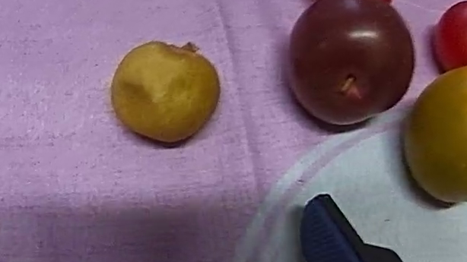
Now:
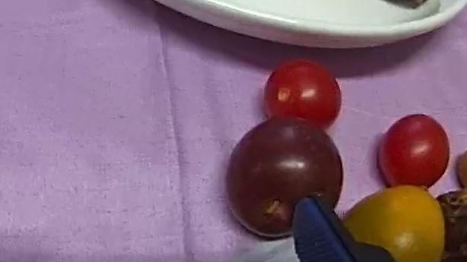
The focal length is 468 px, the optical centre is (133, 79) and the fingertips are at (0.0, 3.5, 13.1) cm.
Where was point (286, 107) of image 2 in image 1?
out of view
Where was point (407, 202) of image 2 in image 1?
out of view
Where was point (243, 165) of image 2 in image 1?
[306, 41]
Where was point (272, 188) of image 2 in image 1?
[346, 59]
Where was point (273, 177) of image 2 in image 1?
[345, 48]
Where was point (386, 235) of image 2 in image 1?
out of view
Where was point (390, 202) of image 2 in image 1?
[465, 79]
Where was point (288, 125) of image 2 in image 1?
out of view
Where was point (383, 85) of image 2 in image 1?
out of view
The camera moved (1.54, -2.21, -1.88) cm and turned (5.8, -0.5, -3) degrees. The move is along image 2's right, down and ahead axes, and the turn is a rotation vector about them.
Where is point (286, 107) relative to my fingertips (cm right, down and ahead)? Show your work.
In image 1: out of view, so can't triangulate
Depth by eye ≈ 15.9 cm
Right of the camera ≈ 5.4 cm
Down from the camera ≈ 1.0 cm
Offset = (right, down, depth) - fingertips = (5.4, 1.0, 15.9) - (0.0, 3.5, 13.1) = (5.4, -2.5, 2.8) cm
Would closing now pinch that exact spot? no
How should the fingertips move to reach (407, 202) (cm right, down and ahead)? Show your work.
In image 1: out of view, so can't triangulate
Depth by eye ≈ 12.0 cm
Right of the camera ≈ 8.3 cm
Down from the camera ≈ 3.7 cm
Offset = (right, down, depth) - fingertips = (8.3, 3.7, 12.0) - (0.0, 3.5, 13.1) = (8.3, 0.2, -1.1) cm
Would closing now pinch that exact spot? no
